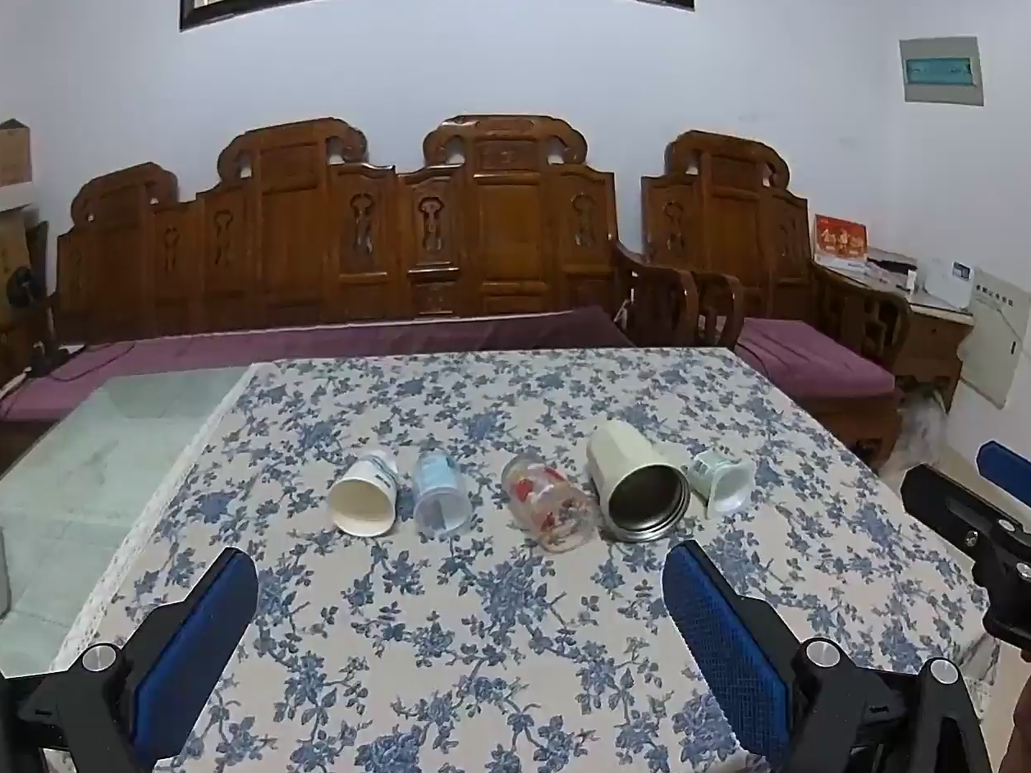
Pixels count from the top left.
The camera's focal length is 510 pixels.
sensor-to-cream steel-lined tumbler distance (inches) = 19.4
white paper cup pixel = (366, 496)
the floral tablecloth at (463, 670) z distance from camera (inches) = 14.1
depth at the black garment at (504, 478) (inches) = black garment not visible
